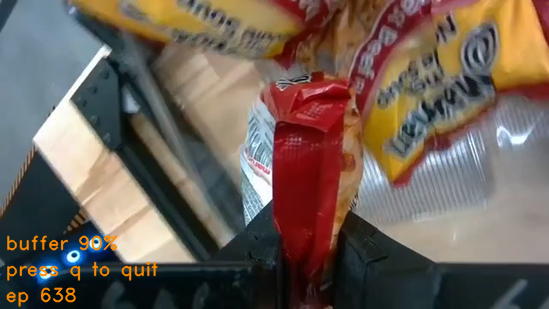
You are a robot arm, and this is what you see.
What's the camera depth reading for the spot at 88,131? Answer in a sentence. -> From the lens, the spot at 88,131 is about 0.281m away.
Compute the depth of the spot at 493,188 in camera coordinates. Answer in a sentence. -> The estimated depth of the spot at 493,188 from the camera is 0.184m.
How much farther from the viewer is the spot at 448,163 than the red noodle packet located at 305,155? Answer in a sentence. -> Relative to the camera, the spot at 448,163 is deeper than the red noodle packet located at 305,155 by 0.124m.
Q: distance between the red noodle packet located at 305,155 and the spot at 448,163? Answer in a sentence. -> The distance of the red noodle packet located at 305,155 from the spot at 448,163 is about 0.166m.
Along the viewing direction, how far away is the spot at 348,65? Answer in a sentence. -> Relative to the camera, the spot at 348,65 sits at a depth of 0.154m.
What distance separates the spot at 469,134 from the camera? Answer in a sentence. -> Measured from the camera, the spot at 469,134 is 0.178m away.
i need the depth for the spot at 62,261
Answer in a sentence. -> The range from the camera to the spot at 62,261 is 1.241m.
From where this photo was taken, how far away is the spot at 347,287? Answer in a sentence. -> The estimated depth of the spot at 347,287 from the camera is 0.070m.
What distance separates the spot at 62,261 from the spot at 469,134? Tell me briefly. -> Straight-line distance, the spot at 62,261 to the spot at 469,134: 1.600m.
